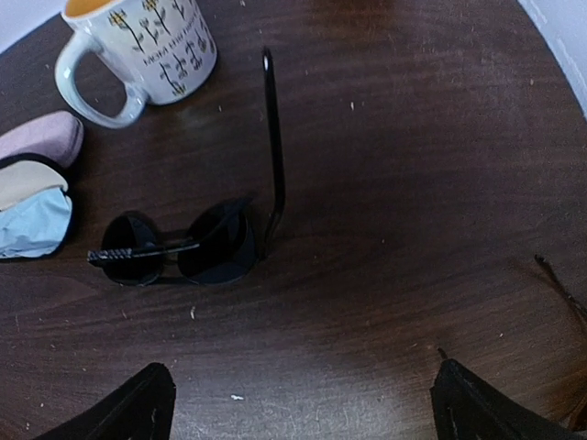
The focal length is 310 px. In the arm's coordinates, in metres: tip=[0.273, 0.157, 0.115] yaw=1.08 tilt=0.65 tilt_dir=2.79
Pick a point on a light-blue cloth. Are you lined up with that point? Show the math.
Light-blue cloth: pixel (33, 226)
Going straight down, the gripper lands at: (319, 335)
Error right in the picture ≈ -0.266 m
Error up in the picture ≈ 0.078 m
Picture right, in the arm's axes = (cos(yaw), sin(yaw)) = (cos(1.08), sin(1.08)) = (0.471, 0.882)
Picture up, in the arm's axes = (-sin(yaw), cos(yaw)) = (-0.882, 0.471)
Move = error right × picture right + error up × picture up = -0.266 × (0.471, 0.882) + 0.078 × (-0.882, 0.471) = (-0.194, -0.198) m
Goal = tip + move = (0.273, 0.157) + (-0.194, -0.198) = (0.079, -0.041) m
Length of the move = √((-0.194)² + (-0.198)²) = 0.277 m
Lined up (within 0.02 m)? 0.277 ≥ 0.02, so no
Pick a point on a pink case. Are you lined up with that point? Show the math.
Pink case: pixel (53, 135)
Going straight down, the gripper lands at: (319, 335)
Error right in the picture ≈ -0.233 m
Error up in the picture ≈ 0.158 m
Picture right, in the arm's axes = (cos(yaw), sin(yaw)) = (cos(1.08), sin(1.08)) = (0.471, 0.882)
Picture up, in the arm's axes = (-sin(yaw), cos(yaw)) = (-0.882, 0.471)
Move = error right × picture right + error up × picture up = -0.233 × (0.471, 0.882) + 0.158 × (-0.882, 0.471) = (-0.249, -0.131) m
Goal = tip + move = (0.273, 0.157) + (-0.249, -0.131) = (0.024, 0.026) m
Length of the move = √((-0.249)² + (-0.131)²) = 0.281 m
Lined up (within 0.02 m)? 0.281 ≥ 0.02, so no
